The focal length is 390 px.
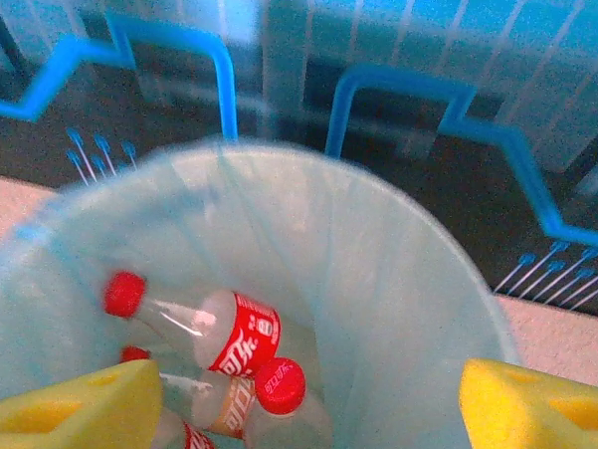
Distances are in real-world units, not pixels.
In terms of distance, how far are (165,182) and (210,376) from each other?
0.510ft

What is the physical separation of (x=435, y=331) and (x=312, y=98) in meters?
0.247

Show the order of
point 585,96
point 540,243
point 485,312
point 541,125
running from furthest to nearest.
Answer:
point 540,243, point 541,125, point 585,96, point 485,312

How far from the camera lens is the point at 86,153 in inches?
20.40

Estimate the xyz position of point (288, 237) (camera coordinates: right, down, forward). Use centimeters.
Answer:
(-0.8, 0.9, 28.3)

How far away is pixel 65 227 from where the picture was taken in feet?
0.703

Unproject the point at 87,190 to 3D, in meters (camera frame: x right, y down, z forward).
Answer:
(-0.122, -0.019, 0.225)

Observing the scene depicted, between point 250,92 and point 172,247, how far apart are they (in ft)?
0.626

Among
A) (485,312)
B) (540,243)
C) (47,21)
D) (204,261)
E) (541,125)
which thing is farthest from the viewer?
(540,243)

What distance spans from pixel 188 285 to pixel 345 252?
0.118 metres

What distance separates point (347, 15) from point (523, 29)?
132 mm

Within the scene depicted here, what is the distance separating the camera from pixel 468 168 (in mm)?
398

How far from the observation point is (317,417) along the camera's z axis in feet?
0.830

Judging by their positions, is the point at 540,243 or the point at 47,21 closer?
the point at 47,21

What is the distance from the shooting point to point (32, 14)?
374mm

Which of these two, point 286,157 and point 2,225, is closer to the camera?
point 286,157

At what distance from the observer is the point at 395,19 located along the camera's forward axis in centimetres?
30.4

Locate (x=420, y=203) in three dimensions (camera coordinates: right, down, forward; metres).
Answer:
(0.141, -0.024, 0.451)

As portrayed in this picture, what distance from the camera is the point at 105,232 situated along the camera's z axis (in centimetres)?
23.2

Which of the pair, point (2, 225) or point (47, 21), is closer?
point (47, 21)

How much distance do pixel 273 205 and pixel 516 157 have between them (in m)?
0.257

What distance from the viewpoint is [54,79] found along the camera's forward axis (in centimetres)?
43.1

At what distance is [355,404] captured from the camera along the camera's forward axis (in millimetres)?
272
